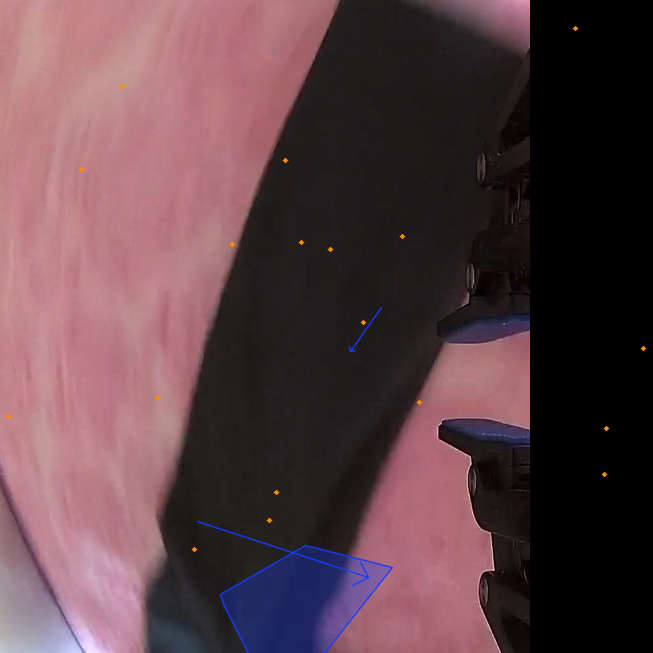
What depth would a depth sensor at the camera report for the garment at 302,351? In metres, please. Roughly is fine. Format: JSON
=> {"result_m": 0.24}
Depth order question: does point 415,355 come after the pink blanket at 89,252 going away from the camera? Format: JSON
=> {"result": false}
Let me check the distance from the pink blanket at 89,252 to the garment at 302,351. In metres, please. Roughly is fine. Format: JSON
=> {"result_m": 0.17}
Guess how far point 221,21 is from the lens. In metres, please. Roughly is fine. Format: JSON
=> {"result_m": 0.23}
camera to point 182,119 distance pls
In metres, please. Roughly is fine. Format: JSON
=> {"result_m": 0.25}
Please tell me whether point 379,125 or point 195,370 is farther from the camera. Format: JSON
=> {"result": "point 195,370"}
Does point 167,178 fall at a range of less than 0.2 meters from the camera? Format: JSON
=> {"result": false}
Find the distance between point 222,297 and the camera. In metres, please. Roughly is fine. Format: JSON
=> {"result_m": 0.27}
